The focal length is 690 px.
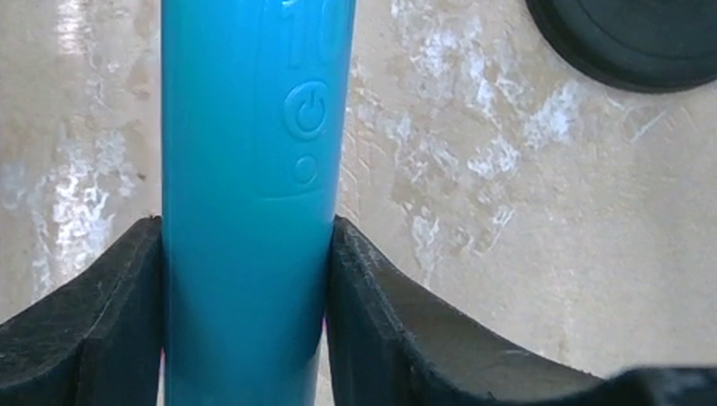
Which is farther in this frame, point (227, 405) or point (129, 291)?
point (227, 405)

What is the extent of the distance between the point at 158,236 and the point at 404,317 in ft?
0.17

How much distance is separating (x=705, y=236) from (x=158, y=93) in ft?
0.78

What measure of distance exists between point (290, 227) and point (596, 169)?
0.22 m

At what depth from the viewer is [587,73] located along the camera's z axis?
30.0cm

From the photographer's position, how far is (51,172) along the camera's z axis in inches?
10.87

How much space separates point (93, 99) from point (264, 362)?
19.6cm

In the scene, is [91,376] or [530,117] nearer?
[91,376]

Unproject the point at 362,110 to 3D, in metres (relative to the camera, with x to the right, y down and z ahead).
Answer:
(0.001, -0.039, 0.292)

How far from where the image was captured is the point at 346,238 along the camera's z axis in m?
0.13

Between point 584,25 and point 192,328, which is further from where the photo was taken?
point 584,25

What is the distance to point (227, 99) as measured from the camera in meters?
0.10

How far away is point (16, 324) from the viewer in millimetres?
84

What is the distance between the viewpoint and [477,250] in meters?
0.30

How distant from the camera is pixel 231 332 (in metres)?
0.12

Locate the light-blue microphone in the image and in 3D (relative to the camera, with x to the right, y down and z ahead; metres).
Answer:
[250, 76], at (-0.017, -0.019, 0.103)

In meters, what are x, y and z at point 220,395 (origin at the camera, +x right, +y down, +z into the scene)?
(-0.025, 0.035, 0.125)

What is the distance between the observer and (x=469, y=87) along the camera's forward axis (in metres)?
0.30
